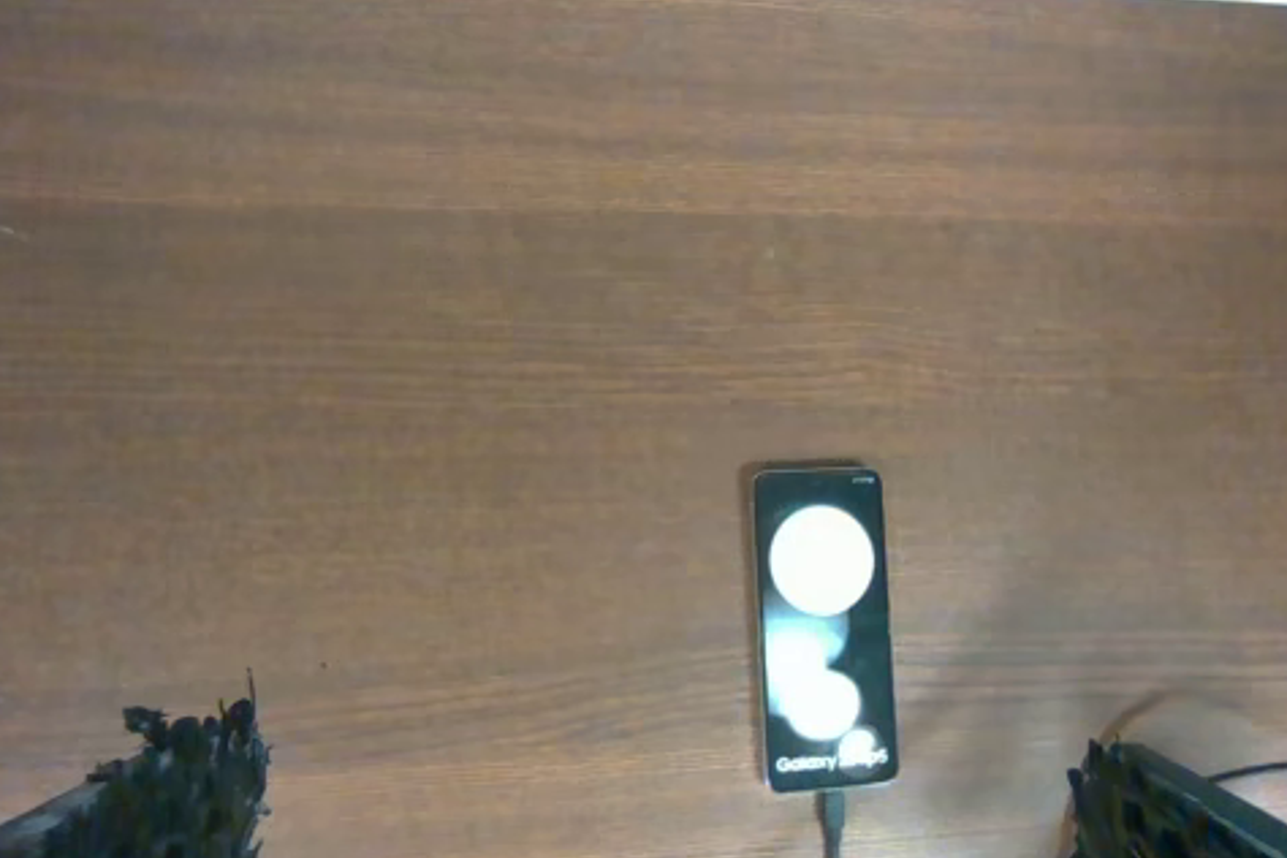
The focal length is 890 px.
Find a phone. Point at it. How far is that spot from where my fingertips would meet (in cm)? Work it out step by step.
Where the fingertips would meet: pixel (679, 783), depth ~ 9.5 cm
Phone: pixel (824, 601), depth ~ 46.1 cm
Ahead = object depth - fingertip depth = 46.1 - 9.5 = 36.6 cm
Right of the fingertips ~ 7.2 cm
Down from the fingertips ~ 3.4 cm
Straight-line distance = sqrt(ahead**2 + right**2 + down**2) = sqrt(36.6**2 + 7.2**2 + 3.4**2) = 37.5 cm
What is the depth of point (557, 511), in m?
0.45
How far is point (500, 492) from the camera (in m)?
0.45
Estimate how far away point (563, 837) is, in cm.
43.4
